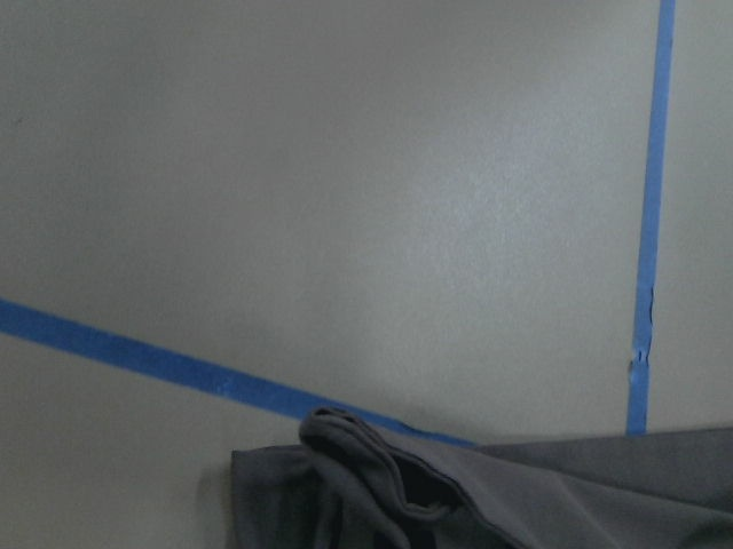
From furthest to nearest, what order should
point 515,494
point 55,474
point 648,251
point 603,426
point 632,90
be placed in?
point 632,90
point 648,251
point 603,426
point 515,494
point 55,474

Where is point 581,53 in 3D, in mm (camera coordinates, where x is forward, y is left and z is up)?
(276, -111, 116)

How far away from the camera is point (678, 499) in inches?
8.76

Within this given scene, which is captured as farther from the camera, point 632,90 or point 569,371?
point 632,90

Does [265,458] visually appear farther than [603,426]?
No

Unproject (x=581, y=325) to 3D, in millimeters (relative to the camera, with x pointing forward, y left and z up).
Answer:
(233, -93, -21)

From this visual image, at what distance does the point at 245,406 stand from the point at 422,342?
0.071m

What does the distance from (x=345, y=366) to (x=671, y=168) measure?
0.656 ft

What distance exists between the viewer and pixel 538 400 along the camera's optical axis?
8.58 inches

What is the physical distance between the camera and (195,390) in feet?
0.605

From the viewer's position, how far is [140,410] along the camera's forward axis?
0.178m

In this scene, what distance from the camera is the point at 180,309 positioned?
19.0cm

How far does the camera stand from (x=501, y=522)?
0.628ft

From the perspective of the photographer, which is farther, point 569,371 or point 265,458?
point 569,371

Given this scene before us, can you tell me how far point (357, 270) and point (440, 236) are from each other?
0.132ft

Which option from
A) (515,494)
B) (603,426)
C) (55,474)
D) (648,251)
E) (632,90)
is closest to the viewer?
(55,474)

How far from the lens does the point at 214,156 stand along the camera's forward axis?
20.9 centimetres

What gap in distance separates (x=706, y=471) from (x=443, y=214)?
159 millimetres

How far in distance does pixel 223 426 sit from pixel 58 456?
51mm

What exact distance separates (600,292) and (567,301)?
19 millimetres

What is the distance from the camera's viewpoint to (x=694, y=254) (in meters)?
0.261

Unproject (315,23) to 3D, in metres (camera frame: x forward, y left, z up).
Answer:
(0.237, 0.023, 0.113)

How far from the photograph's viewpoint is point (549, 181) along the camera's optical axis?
248 mm
